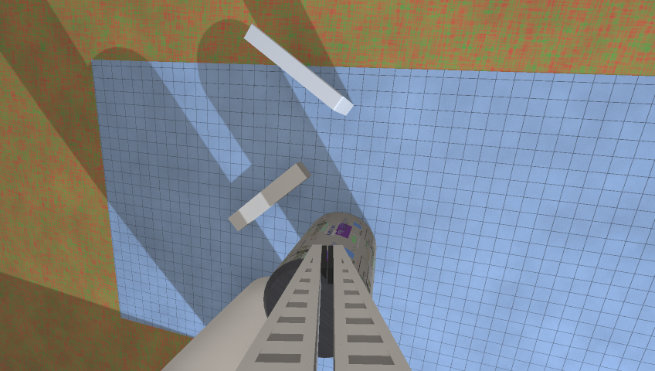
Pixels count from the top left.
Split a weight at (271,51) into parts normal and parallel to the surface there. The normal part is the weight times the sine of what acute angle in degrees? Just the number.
90

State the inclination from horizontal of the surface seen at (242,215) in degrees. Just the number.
0

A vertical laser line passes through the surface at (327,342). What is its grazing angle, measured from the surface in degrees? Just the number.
90

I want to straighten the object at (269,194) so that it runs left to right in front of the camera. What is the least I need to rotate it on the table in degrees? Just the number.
38

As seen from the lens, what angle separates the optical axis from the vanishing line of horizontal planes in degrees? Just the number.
73

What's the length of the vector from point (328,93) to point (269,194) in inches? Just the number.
5

